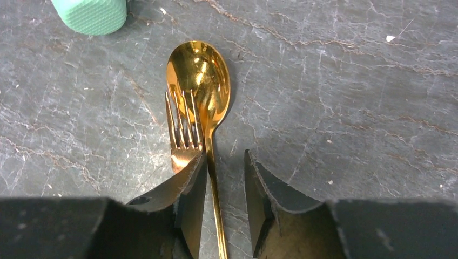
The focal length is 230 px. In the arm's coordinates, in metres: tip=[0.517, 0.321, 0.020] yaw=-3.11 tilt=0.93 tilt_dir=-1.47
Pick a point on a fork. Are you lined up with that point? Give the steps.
Fork: at (186, 143)
Spot straight below the gripper: (226, 155)
Offset right in the image ≈ -0.027 m
Offset up in the image ≈ 0.009 m
Image right, in the arm's axes = (cos(yaw), sin(yaw)) = (cos(-3.11), sin(-3.11)) = (-1.000, -0.032)
Image up, in the arm's axes = (-sin(yaw), cos(yaw)) = (0.032, -1.000)
Move = offset right · image right + offset up · image up = -0.027 · (-1.000, -0.032) + 0.009 · (0.032, -1.000) = (0.027, -0.008) m
Target = tip + move = (0.517, 0.321) + (0.027, -0.008) = (0.544, 0.313) m
Distance to move = √(0.027² + (-0.008)²) = 0.028 m
Lined up (within 0.02 m)? 0.028 ≥ 0.02, so no
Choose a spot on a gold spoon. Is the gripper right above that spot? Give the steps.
Gold spoon: at (197, 73)
Spot straight below the gripper: (226, 155)
Offset right in the image ≈ -0.017 m
Offset up in the image ≈ 0.054 m
Image right, in the arm's axes = (cos(yaw), sin(yaw)) = (cos(-3.11), sin(-3.11)) = (-1.000, -0.032)
Image up, in the arm's axes = (-sin(yaw), cos(yaw)) = (0.032, -1.000)
Move = offset right · image right + offset up · image up = -0.017 · (-1.000, -0.032) + 0.054 · (0.032, -1.000) = (0.019, -0.053) m
Target = tip + move = (0.517, 0.321) + (0.019, -0.053) = (0.536, 0.268) m
Distance to move = √(0.019² + (-0.053)²) = 0.056 m
Lined up (within 0.02 m)? 0.056 ≥ 0.02, so no
